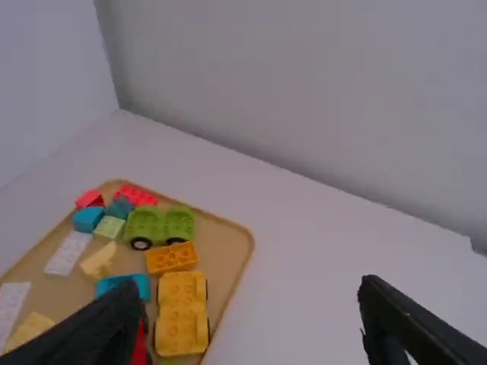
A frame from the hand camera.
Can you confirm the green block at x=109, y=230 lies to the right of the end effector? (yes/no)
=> no
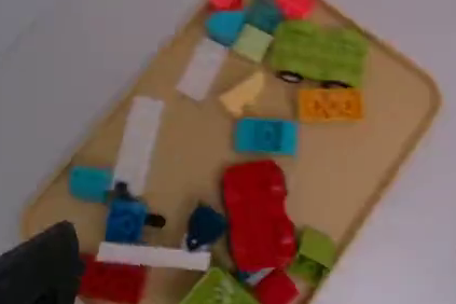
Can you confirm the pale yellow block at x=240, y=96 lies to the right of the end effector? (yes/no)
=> no
